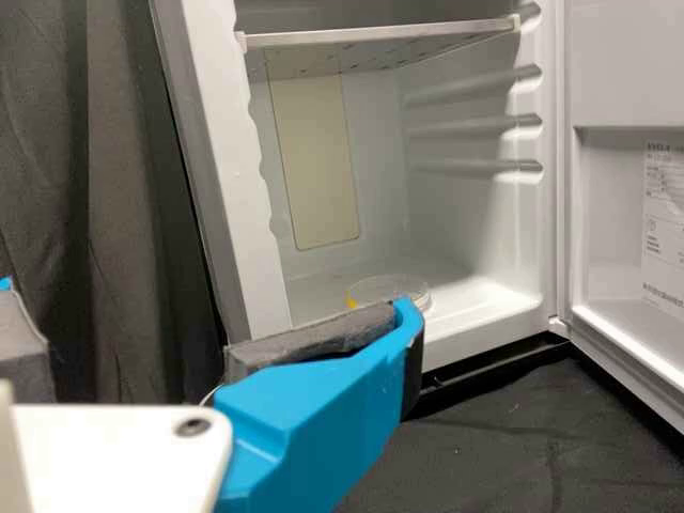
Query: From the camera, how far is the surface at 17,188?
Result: Roughly 66.9 cm.
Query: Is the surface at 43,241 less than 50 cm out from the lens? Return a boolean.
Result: false
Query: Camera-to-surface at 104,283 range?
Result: I'd estimate 72.6 cm.
